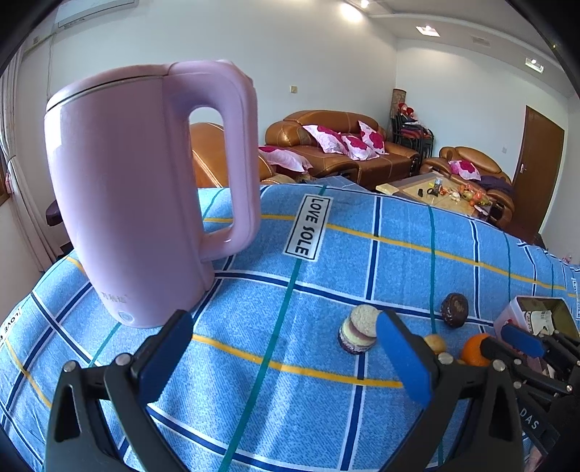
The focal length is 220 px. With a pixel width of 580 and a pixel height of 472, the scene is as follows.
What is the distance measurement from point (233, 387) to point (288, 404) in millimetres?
43

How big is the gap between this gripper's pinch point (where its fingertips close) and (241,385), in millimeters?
75

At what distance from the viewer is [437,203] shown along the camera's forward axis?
3.978ft

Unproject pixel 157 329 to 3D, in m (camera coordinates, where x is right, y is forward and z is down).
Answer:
(-0.121, 0.178, 0.077)

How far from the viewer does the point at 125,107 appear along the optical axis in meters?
0.084

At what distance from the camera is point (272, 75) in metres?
1.821

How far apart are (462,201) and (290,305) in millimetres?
1802

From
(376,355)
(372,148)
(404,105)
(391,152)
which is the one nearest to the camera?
(376,355)

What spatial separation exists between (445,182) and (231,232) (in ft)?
7.107

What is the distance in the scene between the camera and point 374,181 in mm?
2086

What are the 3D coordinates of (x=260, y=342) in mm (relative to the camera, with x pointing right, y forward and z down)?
(-19, 173, 78)

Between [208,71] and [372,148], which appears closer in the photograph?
[208,71]

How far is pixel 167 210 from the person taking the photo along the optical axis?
145 millimetres

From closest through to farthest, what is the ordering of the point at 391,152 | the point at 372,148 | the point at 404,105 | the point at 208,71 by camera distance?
the point at 208,71 < the point at 372,148 < the point at 391,152 < the point at 404,105

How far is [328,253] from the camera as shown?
0.231 meters

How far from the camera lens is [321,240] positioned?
0.787 ft

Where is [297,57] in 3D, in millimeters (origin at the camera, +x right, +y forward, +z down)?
(158, 1827, -2158)

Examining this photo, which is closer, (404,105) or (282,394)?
(282,394)

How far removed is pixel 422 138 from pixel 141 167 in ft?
12.831

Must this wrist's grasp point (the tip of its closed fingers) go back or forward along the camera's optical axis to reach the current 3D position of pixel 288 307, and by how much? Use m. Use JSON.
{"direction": "forward", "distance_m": 0.068}

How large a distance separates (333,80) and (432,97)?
6.652 feet

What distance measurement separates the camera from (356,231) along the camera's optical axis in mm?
244

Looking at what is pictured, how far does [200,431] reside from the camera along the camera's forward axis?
0.354 feet

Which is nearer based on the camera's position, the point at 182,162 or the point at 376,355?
the point at 182,162

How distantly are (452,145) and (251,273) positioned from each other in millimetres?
4203

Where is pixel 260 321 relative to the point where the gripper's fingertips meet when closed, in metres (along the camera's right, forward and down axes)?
(-0.020, 0.058, 0.030)

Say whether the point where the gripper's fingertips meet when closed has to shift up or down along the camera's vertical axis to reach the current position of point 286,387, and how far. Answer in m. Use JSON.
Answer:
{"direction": "down", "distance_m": 0.069}
